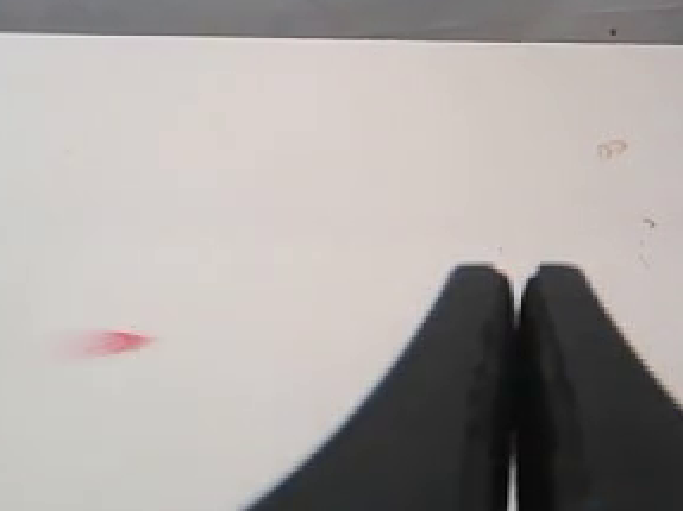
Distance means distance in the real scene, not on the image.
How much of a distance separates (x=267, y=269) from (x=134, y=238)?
0.215ft

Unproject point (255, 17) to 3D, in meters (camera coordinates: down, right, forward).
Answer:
(-0.206, -0.076, 1.021)

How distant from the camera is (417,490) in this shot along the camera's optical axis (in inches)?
3.01

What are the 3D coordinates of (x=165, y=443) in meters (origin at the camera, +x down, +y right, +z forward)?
(0.062, -0.058, 0.426)

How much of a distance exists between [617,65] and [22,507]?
404 mm

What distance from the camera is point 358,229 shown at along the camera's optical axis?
1.737ft

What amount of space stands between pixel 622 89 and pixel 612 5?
0.378 meters

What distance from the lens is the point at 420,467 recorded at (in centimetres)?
8.0

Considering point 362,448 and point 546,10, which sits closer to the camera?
point 362,448

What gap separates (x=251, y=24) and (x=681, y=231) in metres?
0.597

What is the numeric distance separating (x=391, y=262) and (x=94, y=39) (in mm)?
306

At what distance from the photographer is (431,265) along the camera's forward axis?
501mm

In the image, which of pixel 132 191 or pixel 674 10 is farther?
pixel 674 10

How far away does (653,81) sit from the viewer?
24.98 inches

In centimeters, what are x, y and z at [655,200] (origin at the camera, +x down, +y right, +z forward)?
(-2.4, 14.4, 53.2)

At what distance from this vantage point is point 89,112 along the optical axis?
64.0cm

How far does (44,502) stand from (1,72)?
347 millimetres

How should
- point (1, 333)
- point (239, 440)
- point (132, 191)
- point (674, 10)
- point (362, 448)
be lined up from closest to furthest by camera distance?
point (362, 448), point (239, 440), point (1, 333), point (132, 191), point (674, 10)

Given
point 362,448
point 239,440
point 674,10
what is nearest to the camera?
point 362,448

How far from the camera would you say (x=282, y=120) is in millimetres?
620

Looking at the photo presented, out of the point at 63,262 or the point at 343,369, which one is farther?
the point at 63,262

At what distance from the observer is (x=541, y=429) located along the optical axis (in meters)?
0.094

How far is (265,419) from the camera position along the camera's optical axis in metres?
0.432
